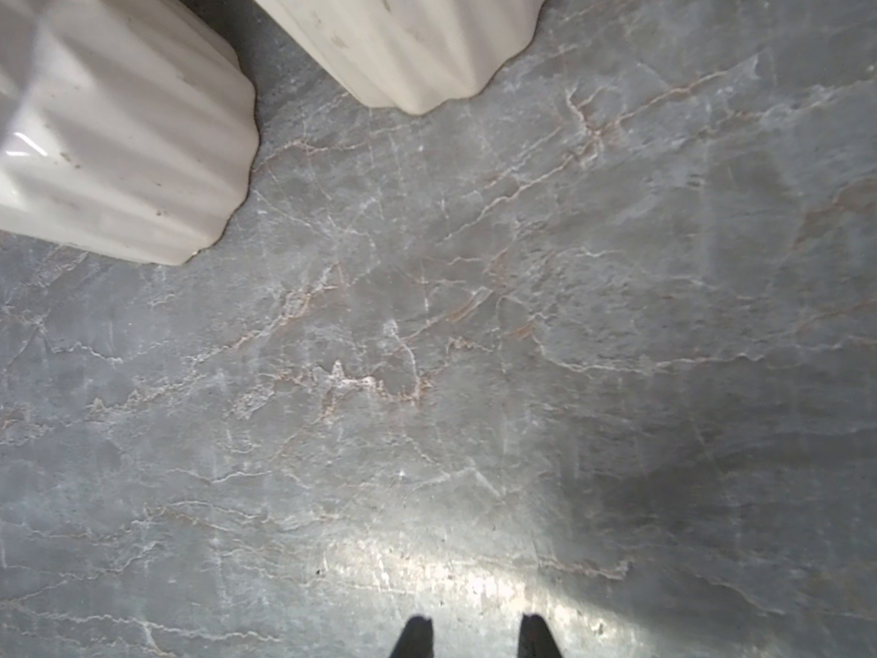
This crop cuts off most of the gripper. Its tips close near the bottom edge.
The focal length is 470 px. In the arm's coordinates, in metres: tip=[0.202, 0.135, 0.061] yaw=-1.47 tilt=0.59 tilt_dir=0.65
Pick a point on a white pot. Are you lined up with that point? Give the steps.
White pot: at (413, 37)
Spot straight below the gripper: (527, 562)
Gap right in the image ≈ -0.024 m
Gap up in the image ≈ 0.135 m
Image right, in the arm's axes = (cos(yaw), sin(yaw)) = (cos(-1.47), sin(-1.47)) = (0.101, -0.995)
Image up, in the arm's axes = (-sin(yaw), cos(yaw)) = (0.995, 0.101)
Move = gap right × image right + gap up × image up = -0.024 × (0.101, -0.995) + 0.135 × (0.995, 0.101) = (0.132, 0.038) m
Goal = tip + move = (0.202, 0.135) + (0.132, 0.038) = (0.334, 0.173) m
Length of the move = √(0.132² + 0.038²) = 0.137 m
Lined up (within 0.02 m)? 0.137 ≥ 0.02, so no
